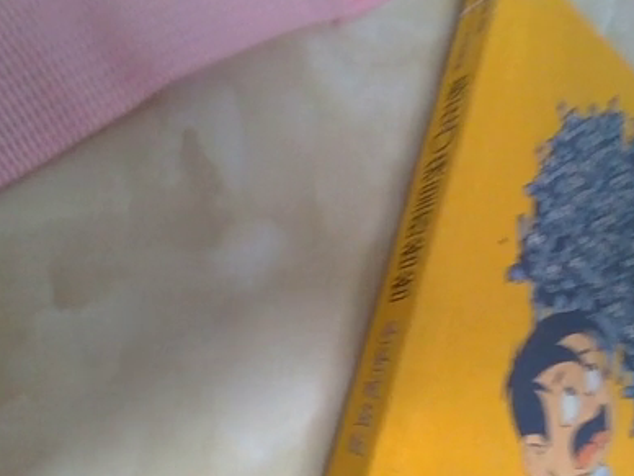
<question>Where along the depth axis is pixel x=223, y=242, counting from the camera in cm? Just the number.</question>
<answer>12.4</answer>
<question>Range to pixel x=468, y=22 in cm? Just the number.</question>
<answer>16.7</answer>
<question>What depth does the camera see pixel x=342, y=282 at in cm? Just the number.</question>
<answer>13.9</answer>
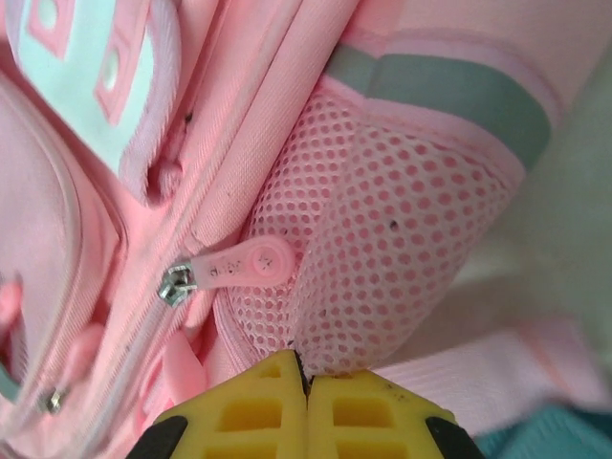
<question>Where along the depth axis is pixel x=546, y=428, counting from the camera in cm? Just the number.</question>
<answer>10.3</answer>
<question>Range to pixel x=297, y=32 in cm? Just the number.</question>
<answer>9.7</answer>
<question>What depth does the camera see pixel x=137, y=121 at in cm? Just the number.</question>
<answer>11.8</answer>
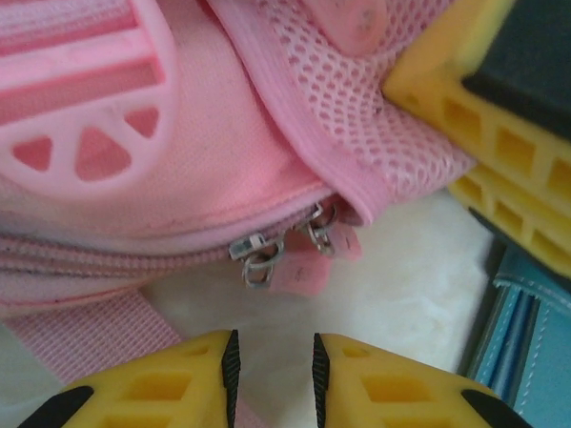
<question>Where along the depth axis is pixel x=356, y=119, counting from the camera in cm? Just the number.</question>
<answer>7.8</answer>
<question>Range to pixel x=229, y=405 in cm? Just the number.</question>
<answer>8.5</answer>
<question>What depth does the camera see pixel x=186, y=357 at in cm? Just the number.</question>
<answer>7.5</answer>
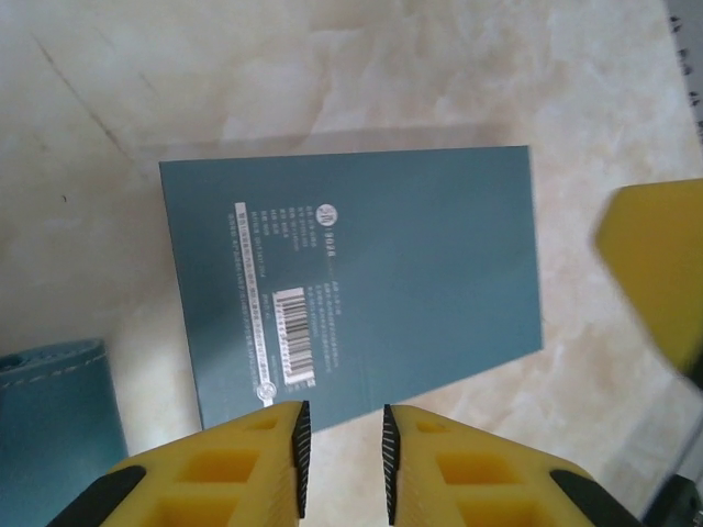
<question>Where along the depth axis is pixel x=55, y=113, counting from the camera in cm? Just the number.</question>
<answer>11.6</answer>
<question>Range to pixel x=378, y=126 in cm? Just the number.</question>
<answer>16.5</answer>
<question>What depth does the camera see pixel x=104, y=276 at in cm? Just the number.</question>
<answer>12.3</answer>
